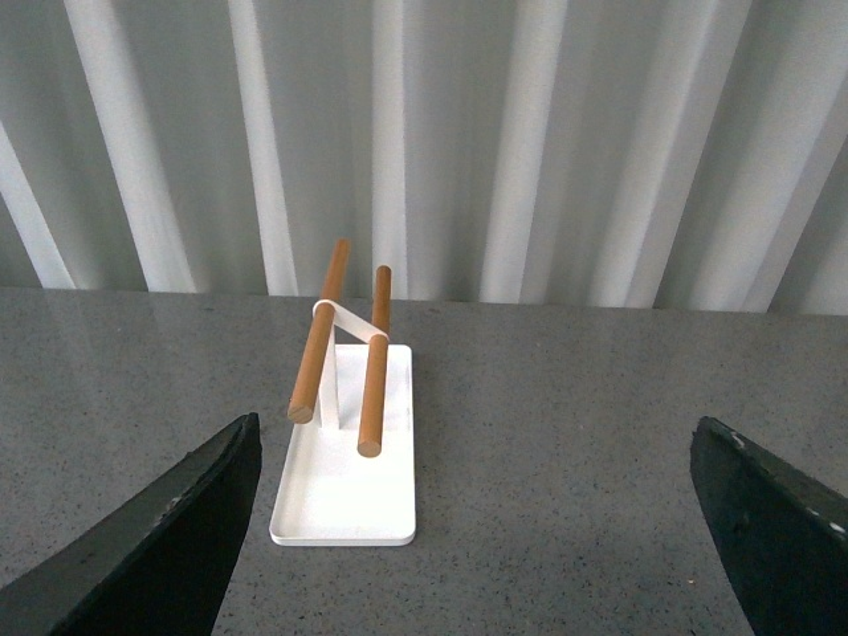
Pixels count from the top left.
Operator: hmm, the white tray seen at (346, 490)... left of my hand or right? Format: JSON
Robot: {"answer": "left"}
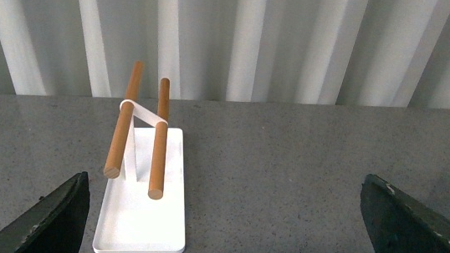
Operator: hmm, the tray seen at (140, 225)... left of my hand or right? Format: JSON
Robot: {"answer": "left"}
